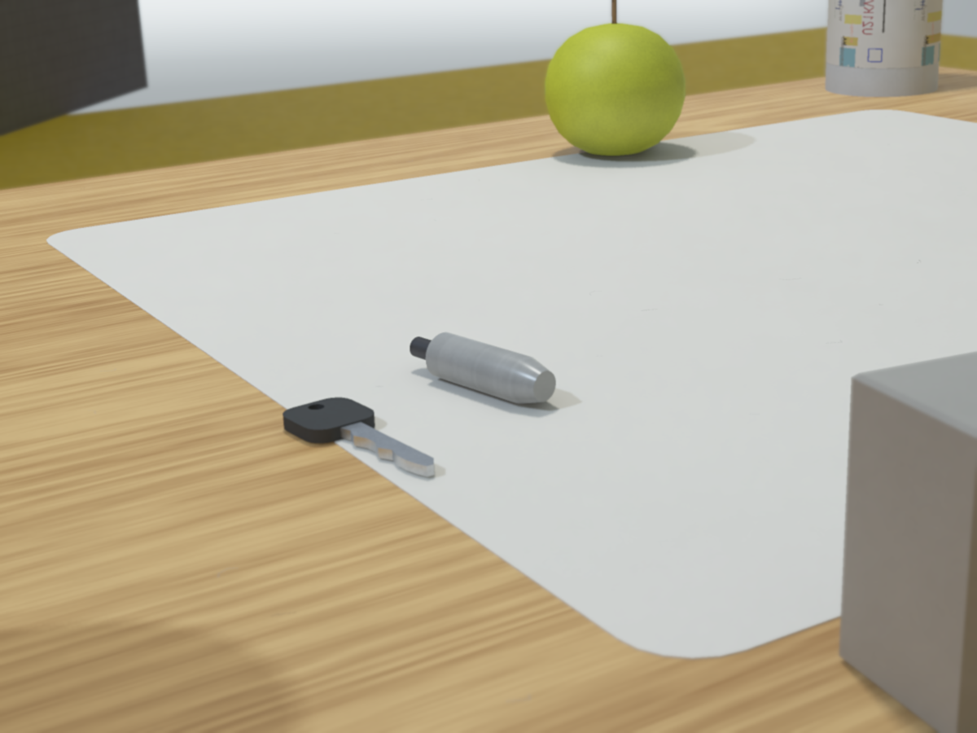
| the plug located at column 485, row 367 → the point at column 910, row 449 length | 161 mm |
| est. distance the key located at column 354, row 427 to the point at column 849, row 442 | 143 mm |
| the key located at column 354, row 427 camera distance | 352 mm |
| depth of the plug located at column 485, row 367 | 372 mm |
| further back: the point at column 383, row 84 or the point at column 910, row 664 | the point at column 383, row 84 |
